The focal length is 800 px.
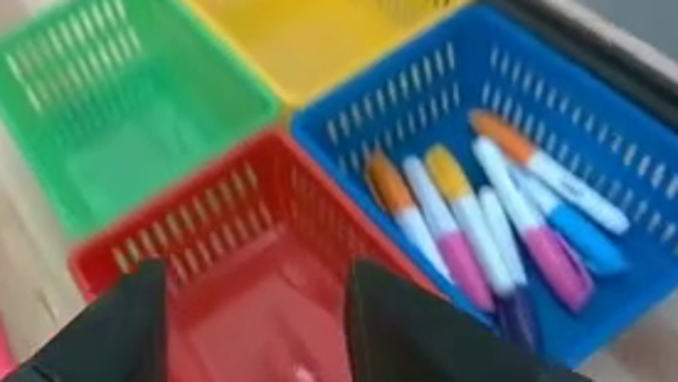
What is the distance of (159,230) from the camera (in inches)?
13.95

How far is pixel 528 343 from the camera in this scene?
1.136 ft

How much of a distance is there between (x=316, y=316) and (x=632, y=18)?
1388 millimetres

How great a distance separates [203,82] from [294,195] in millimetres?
96

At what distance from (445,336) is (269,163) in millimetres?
290

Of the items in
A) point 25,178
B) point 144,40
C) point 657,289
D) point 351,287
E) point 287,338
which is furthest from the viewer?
point 144,40

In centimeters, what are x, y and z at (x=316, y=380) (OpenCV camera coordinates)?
(-1.1, 8.2, 35.5)

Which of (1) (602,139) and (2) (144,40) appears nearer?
(1) (602,139)

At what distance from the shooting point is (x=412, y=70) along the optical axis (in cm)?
39.1

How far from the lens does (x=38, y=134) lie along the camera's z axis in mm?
427

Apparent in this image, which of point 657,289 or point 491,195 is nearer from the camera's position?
point 657,289

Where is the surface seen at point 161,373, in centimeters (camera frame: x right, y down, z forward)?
(-2.0, 2.0, 8.8)

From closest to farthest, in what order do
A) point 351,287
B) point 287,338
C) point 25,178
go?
point 351,287 → point 287,338 → point 25,178

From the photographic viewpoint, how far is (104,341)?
0.08 meters

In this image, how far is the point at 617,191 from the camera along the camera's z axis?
1.245 ft

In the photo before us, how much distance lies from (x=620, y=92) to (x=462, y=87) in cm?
7.2

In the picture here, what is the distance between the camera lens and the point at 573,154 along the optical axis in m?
0.39

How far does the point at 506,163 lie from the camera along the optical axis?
39.6 centimetres

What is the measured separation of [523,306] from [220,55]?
0.18 metres

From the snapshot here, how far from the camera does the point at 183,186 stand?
0.35 metres

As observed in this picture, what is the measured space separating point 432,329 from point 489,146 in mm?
315

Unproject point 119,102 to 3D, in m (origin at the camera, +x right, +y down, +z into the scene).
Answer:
(-0.128, -0.052, 0.455)
